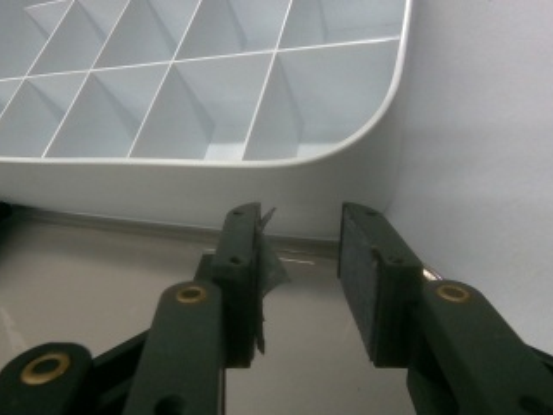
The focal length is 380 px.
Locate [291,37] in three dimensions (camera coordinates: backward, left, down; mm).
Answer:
(-195, -8, -88)

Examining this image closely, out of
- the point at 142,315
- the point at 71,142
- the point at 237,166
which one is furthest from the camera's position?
the point at 71,142

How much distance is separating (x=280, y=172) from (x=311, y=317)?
0.073 m

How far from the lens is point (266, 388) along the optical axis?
0.522 ft

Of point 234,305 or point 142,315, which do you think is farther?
point 142,315

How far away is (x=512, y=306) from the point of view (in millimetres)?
151

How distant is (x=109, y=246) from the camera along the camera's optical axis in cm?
22.3

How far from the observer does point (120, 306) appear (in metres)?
0.201

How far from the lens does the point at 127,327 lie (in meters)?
0.194

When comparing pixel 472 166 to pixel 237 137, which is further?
pixel 237 137

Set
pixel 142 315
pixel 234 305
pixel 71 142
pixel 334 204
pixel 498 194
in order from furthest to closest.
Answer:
pixel 71 142 > pixel 142 315 > pixel 498 194 > pixel 334 204 > pixel 234 305

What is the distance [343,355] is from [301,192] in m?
0.072

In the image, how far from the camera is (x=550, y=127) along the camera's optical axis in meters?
0.181

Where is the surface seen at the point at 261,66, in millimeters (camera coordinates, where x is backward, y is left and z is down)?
(-188, 7, -71)

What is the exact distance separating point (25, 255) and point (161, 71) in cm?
15.2

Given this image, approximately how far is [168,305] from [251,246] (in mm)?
23

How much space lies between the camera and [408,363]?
0.076 m

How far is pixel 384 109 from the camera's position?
117 millimetres

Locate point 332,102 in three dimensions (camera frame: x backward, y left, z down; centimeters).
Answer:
(-19.9, -2.9, -5.5)

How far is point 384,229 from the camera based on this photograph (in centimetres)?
8.9

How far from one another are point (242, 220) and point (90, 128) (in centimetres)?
17.7

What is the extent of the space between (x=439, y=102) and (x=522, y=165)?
5.3 centimetres

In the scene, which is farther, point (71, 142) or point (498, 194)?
point (71, 142)
